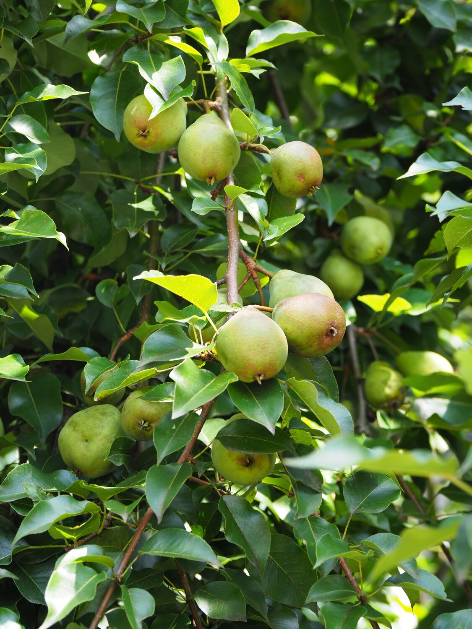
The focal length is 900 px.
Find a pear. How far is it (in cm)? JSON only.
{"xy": [251, 346], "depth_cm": 70.9}
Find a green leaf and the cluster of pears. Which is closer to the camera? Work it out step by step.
Green leaf: at (415, 544), depth ≈ 53.8 cm
Cluster of pears: at (215, 147), depth ≈ 86.4 cm
Depths: 53.8 < 86.4
Closer: green leaf
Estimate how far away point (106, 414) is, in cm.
90.1
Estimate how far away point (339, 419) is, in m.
0.761
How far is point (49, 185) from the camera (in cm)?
111.0
